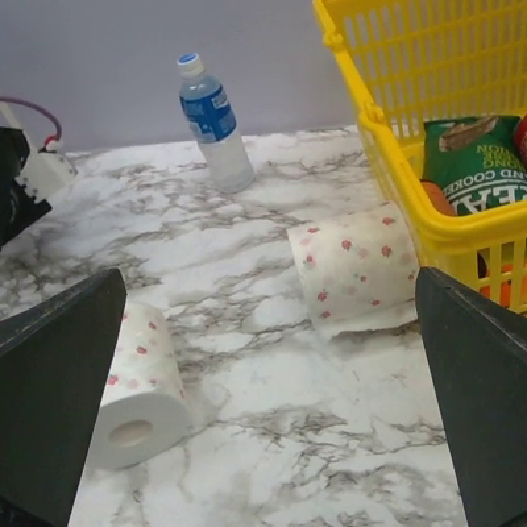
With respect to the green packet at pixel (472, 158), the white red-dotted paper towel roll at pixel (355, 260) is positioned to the left in the frame.
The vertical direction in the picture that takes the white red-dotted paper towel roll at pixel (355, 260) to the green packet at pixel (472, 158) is up.
